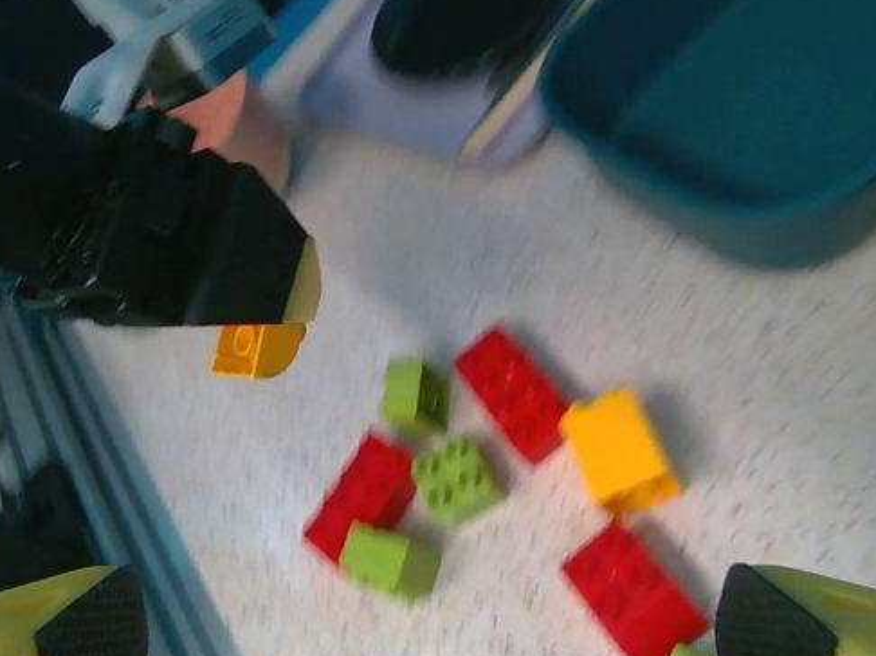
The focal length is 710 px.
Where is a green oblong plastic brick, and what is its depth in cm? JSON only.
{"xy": [451, 476], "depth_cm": 31.6}
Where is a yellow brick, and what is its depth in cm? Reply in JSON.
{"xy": [628, 473], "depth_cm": 26.6}
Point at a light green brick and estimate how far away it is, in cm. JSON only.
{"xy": [388, 563], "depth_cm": 29.8}
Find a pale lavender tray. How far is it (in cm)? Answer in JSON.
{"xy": [428, 118], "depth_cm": 45.5}
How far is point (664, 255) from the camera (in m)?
0.335
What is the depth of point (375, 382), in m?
0.385
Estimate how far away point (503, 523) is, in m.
0.315
